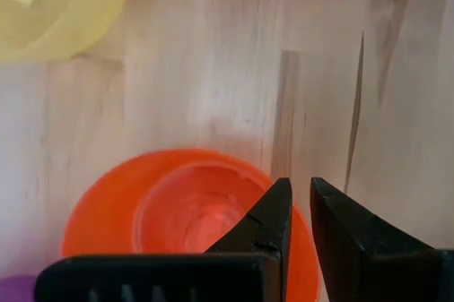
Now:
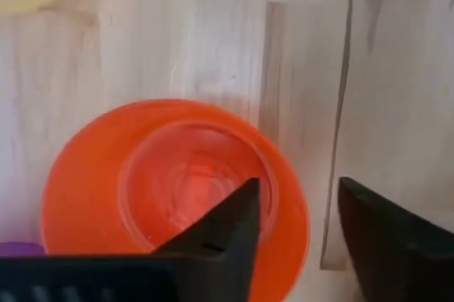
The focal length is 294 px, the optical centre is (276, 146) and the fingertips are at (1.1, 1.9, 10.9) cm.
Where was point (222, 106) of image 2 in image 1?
[236, 148]
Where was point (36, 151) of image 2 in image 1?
[58, 191]
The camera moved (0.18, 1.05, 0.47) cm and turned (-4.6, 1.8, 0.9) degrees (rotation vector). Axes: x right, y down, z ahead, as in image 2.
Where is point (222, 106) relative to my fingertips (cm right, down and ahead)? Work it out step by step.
Match in image 1: (236, 148)
Lens distortion: small
Corrected for the turn = (236, 148) rotated by (4.6, -1.8, -0.9) degrees = (226, 125)
Parallax in y = 125 - 106 = 19 px
Pixels from centre = 125 - 146 = -21 px
Depth = (focal length · move down - pixels from centre · move ahead) / parallax = (294 · 1.05 - (-21) · 0.47) / 19 = (308.7 - (-9.87)) / 19 = 318.57 / 19 = 16.8 cm
Right of the camera = (x - centre x) · depth / focal length = (222 - 276) · 16.8 / 294 = -3.1 cm
Down from the camera = (y - centre y) · depth / focal length = (106 - 146) · 16.8 / 294 = -2.3 cm
Offset = (right, down, depth) - fingertips = (-3.1, -2.3, 16.8) - (1.1, 1.9, 10.9) = (-4.2, -4.2, 5.9) cm
Would the fingertips close on that exact spot? no
